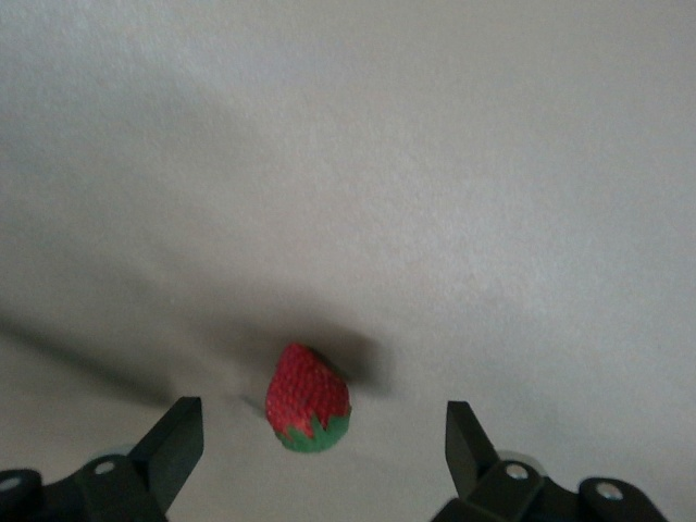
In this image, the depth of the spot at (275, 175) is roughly 15.2 centimeters.
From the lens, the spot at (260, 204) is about 15.3 centimeters away.
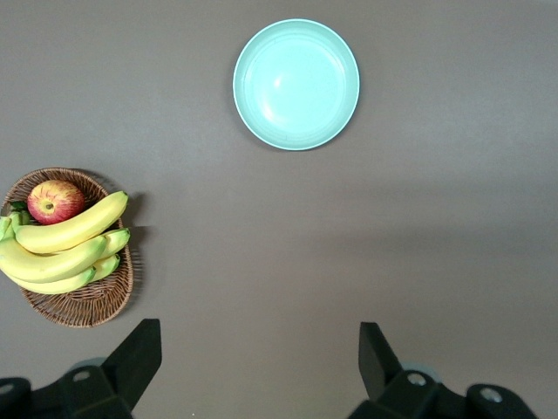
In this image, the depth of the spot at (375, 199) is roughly 58.1 centimeters.
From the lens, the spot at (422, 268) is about 60.0 centimeters away.
